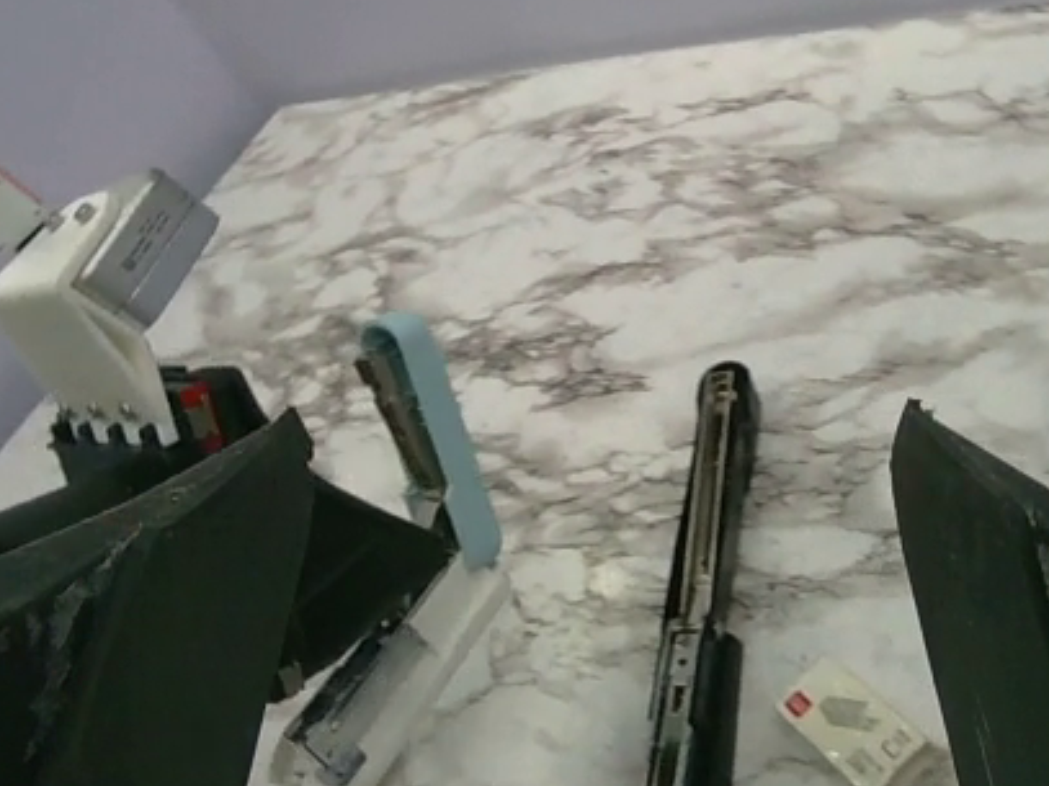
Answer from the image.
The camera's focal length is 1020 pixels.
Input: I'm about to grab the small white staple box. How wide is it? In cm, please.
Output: 3.1cm.
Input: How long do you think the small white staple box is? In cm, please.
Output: 5.5cm.
